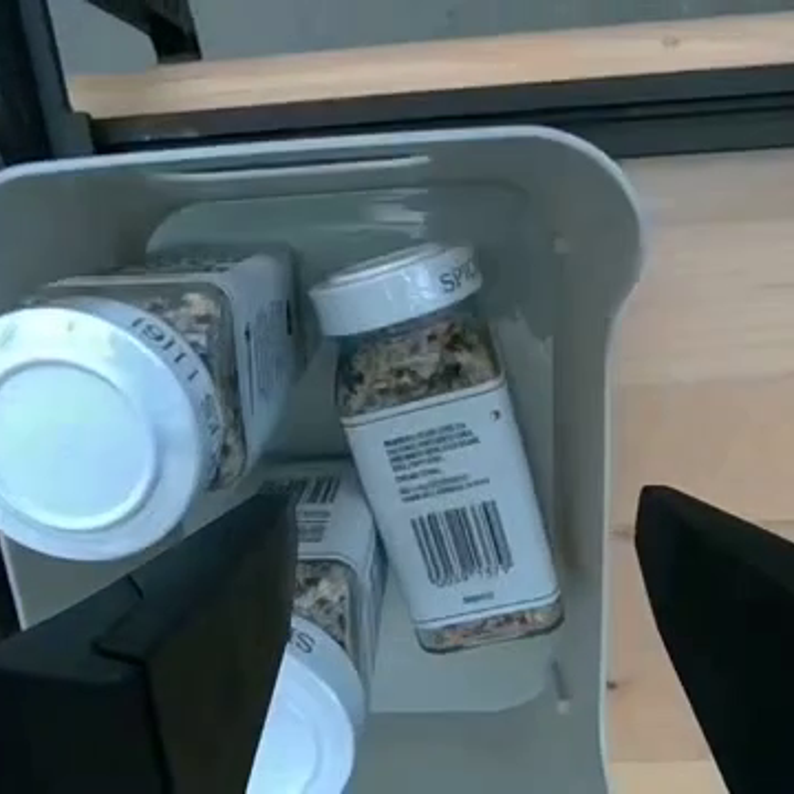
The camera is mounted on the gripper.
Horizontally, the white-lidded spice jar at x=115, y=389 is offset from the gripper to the left.
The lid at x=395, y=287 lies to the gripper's left.
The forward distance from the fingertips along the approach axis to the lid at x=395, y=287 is 7.0 centimeters.
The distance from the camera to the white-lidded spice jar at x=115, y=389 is 11.2 centimeters.
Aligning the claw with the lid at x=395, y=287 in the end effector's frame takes 1.1 centimeters to the left and 2.4 centimeters up.
